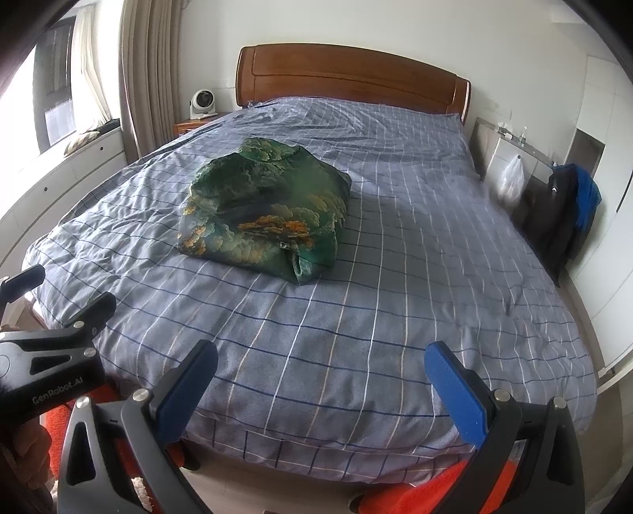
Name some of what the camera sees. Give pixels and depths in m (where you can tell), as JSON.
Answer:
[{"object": "bed", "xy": [356, 316], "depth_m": 0.311}, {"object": "white plastic bag", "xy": [511, 179]}, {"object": "small white fan", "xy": [201, 103], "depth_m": 1.510}]

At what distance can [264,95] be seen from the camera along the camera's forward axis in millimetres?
1480

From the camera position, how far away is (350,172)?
2.277 ft

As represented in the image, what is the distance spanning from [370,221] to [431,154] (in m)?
0.873

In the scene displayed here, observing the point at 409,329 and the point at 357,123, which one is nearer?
the point at 409,329

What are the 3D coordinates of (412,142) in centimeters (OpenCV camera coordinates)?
(52.5, -73.0, 115.6)

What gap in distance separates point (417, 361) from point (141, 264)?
0.462 metres

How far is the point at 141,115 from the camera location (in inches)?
49.51

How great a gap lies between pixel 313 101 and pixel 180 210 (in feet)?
4.267

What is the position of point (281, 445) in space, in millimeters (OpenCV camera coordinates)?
(-37, 173, 193)

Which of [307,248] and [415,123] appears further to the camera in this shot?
[415,123]

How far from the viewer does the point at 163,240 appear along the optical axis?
399 mm

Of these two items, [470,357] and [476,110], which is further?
[476,110]

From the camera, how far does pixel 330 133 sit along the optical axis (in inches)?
40.91

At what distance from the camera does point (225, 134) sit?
2.931 ft

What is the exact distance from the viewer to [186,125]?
4.871ft

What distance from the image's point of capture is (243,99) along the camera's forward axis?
59.55 inches

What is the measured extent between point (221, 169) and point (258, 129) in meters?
0.880
